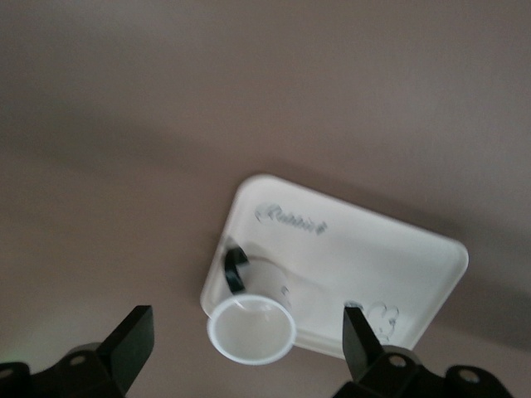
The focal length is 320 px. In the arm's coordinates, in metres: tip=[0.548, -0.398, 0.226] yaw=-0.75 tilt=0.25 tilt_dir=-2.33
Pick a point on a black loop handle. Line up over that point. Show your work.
Black loop handle: pixel (235, 257)
Where the gripper would land: (258, 191)
Error right in the picture ≈ -0.028 m
Error up in the picture ≈ -0.066 m
Picture right, in the arm's axes = (cos(yaw), sin(yaw)) = (cos(-0.75), sin(-0.75)) = (0.732, -0.682)
Picture up, in the arm's axes = (-sin(yaw), cos(yaw)) = (0.682, 0.732)
Move = error right × picture right + error up × picture up = -0.028 × (0.732, -0.682) + (-0.066) × (0.682, 0.732) = (-0.066, -0.029) m
New position = tip + move = (0.548, -0.398) + (-0.066, -0.029) = (0.482, -0.427) m
Length of the move = √((-0.066)² + (-0.029)²) = 0.072 m
Lined up before the move (within 0.02 m)? 0.072 ≥ 0.02, so no
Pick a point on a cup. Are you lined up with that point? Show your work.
Cup: pixel (246, 342)
Where the gripper would land: (258, 191)
Error right in the picture ≈ -0.020 m
Error up in the picture ≈ -0.172 m
Picture right, in the arm's axes = (cos(yaw), sin(yaw)) = (cos(-0.75), sin(-0.75)) = (0.732, -0.682)
Picture up, in the arm's axes = (-sin(yaw), cos(yaw)) = (0.682, 0.732)
Move = error right × picture right + error up × picture up = -0.020 × (0.732, -0.682) + (-0.172) × (0.682, 0.732) = (-0.132, -0.112) m
New position = tip + move = (0.548, -0.398) + (-0.132, -0.112) = (0.416, -0.510) m
Length of the move = √((-0.132)² + (-0.112)²) = 0.173 m
Lined up (within 0.02 m)? 0.173 ≥ 0.02, so no
